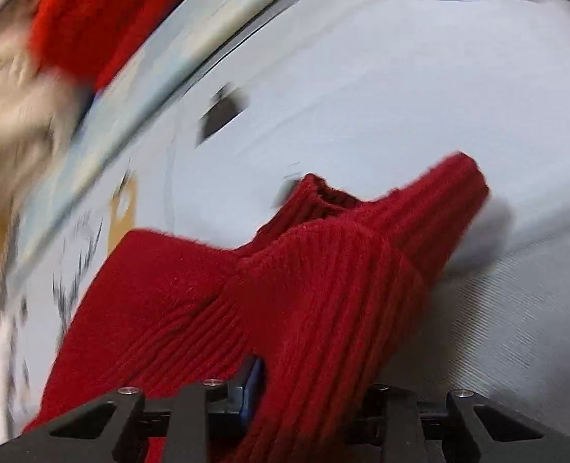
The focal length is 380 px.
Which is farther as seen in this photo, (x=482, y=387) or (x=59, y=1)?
(x=59, y=1)

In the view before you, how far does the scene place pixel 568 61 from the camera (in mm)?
143

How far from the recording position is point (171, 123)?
0.418 m

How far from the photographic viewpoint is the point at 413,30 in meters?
0.223

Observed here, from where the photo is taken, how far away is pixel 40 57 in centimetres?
58.1

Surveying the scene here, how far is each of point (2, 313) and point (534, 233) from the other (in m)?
1.119

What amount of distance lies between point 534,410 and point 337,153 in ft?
0.573

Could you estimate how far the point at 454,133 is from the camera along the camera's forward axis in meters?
0.177

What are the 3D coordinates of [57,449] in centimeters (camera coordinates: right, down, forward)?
(-4.4, 4.0, 5.5)

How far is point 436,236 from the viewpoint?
0.111 m

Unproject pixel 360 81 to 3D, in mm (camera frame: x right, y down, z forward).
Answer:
(49, -101, 238)

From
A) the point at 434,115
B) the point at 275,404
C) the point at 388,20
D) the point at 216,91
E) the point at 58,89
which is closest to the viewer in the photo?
the point at 275,404

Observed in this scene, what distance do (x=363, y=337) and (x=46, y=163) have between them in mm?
935

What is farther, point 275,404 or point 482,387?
point 482,387

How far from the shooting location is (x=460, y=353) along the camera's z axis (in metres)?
0.137

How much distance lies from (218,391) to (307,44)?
289mm

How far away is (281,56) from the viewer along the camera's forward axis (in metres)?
0.318
